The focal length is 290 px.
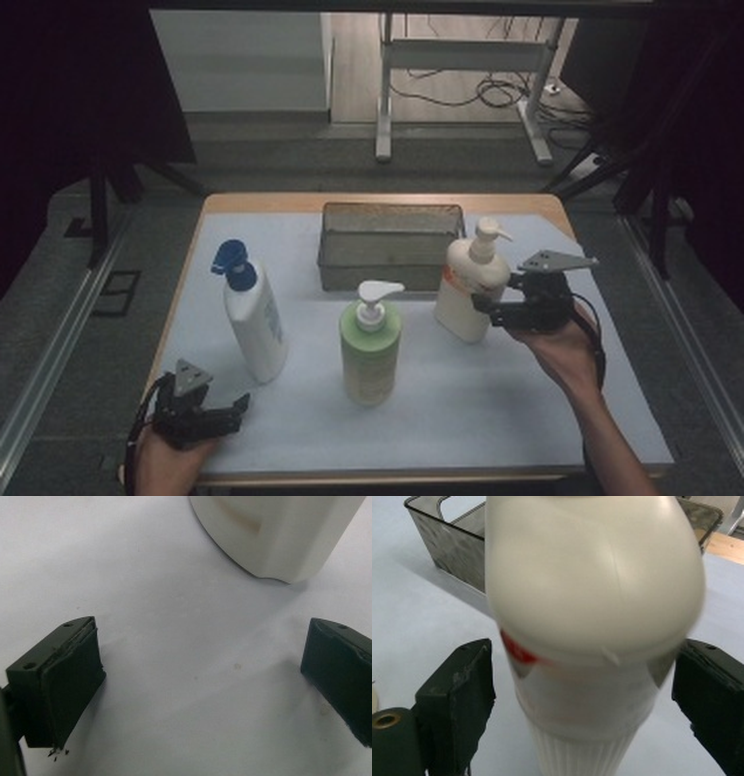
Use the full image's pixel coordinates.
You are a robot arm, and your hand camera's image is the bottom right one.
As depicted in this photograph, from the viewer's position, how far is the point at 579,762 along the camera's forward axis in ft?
0.46

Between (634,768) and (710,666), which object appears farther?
(634,768)

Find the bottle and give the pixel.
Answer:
[590, 614]

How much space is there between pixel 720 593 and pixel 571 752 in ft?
0.82

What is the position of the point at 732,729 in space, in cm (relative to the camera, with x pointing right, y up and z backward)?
(4.3, -2.3, -7.1)

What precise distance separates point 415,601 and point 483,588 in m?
0.07

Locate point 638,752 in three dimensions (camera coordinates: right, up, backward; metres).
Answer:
(0.057, -0.083, -0.206)

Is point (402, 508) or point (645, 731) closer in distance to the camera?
point (645, 731)

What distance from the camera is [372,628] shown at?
288 mm

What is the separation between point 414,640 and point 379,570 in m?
0.13

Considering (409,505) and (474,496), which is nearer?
(409,505)

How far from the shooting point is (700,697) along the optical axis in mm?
83

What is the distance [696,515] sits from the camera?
27.3cm

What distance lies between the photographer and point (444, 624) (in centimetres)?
28.7

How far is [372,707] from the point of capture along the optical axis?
0.743 ft

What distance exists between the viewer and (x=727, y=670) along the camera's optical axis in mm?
77

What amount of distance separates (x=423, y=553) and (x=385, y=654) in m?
0.15

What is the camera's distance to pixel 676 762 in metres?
0.20
